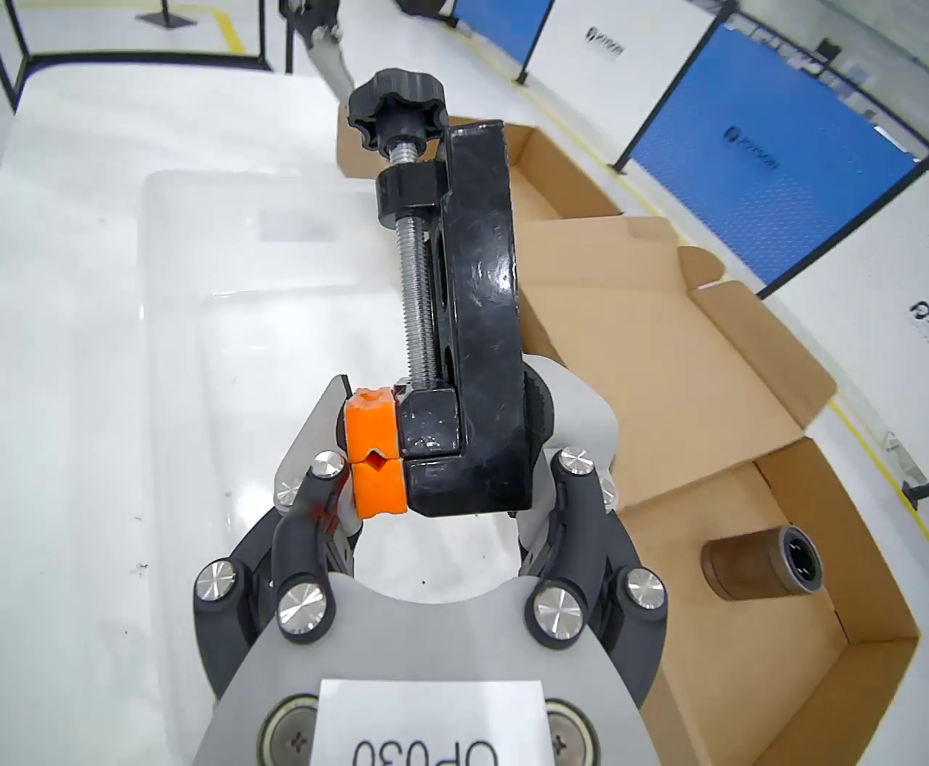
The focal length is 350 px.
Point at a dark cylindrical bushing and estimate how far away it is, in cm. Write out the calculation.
Location: (775, 562)
Edge pixels: (754, 532), (768, 597)
Span in the image = sqrt((768 - 754)^2 + (597 - 532)^2) = 66 px
True span: about 4.9 cm
Distance from the camera = focal length * true span / span in the image = 350 * 4.9 / 66 = 26.0 cm
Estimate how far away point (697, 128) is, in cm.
190.6
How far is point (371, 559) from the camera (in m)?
0.220
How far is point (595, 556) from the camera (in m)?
0.069
